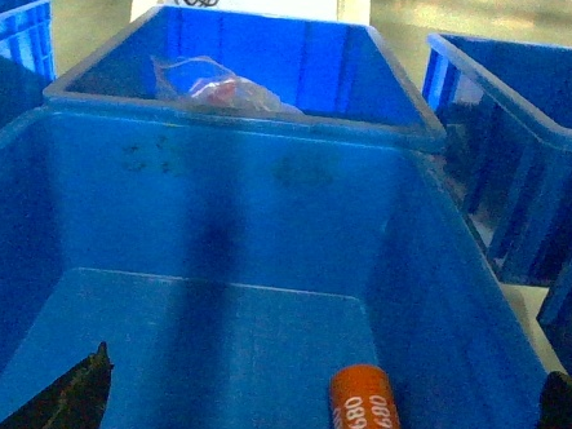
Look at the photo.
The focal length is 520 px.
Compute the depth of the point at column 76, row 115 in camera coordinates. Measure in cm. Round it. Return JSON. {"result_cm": 42}
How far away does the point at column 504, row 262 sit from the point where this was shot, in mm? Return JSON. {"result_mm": 568}
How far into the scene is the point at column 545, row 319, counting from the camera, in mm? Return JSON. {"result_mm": 514}
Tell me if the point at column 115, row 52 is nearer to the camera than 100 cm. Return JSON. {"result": true}
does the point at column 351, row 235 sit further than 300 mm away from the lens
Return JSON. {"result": true}
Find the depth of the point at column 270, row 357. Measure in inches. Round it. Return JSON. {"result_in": 17}
